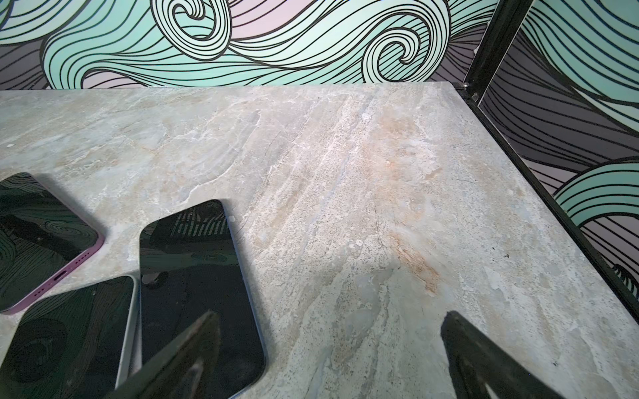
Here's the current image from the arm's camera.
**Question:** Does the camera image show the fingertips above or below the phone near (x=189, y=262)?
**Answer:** Below

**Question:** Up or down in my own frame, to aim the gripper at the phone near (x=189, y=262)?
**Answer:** Down

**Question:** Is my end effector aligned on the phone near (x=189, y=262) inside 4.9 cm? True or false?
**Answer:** False

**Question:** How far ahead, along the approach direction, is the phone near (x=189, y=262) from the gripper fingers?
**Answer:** About 0.078 m

